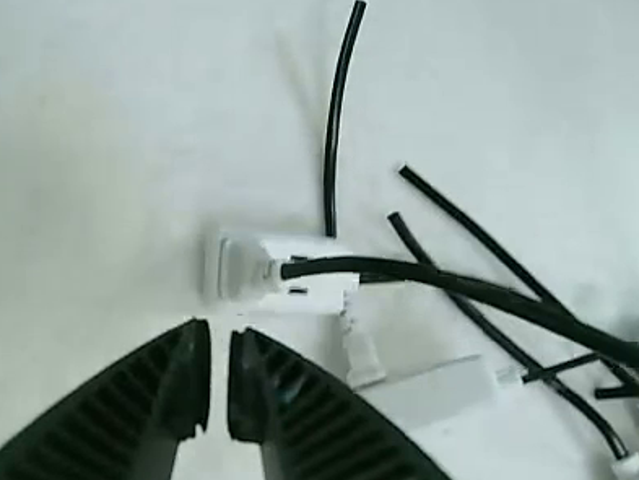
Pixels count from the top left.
the camera and the white two-prong plug near x=246, y=266 less than 100 mm apart?
=> no
Which sits in front relative to the camera, the surface at x=459, y=436 or the surface at x=612, y=31?
=> the surface at x=459, y=436
What is the distance between the white two-prong plug near x=246, y=266 and the surface at x=579, y=358, measured point to point? Roughly is fine.
=> 144 mm
For this image, is the camera closer to the surface at x=467, y=231 or not, when compared with the surface at x=226, y=311?
=> no
How far off is the surface at x=486, y=345 from whoever took this picture? Roughly is fine.
=> 291 mm
depth of the surface at x=579, y=358
Roughly is fine.
=> 300 mm
Camera distance of the surface at x=127, y=210? Roughly is fine.
=> 262 mm
Measure how far the surface at x=612, y=31 and the surface at x=127, y=210 are from each other. Roughly is fine.
=> 257 mm
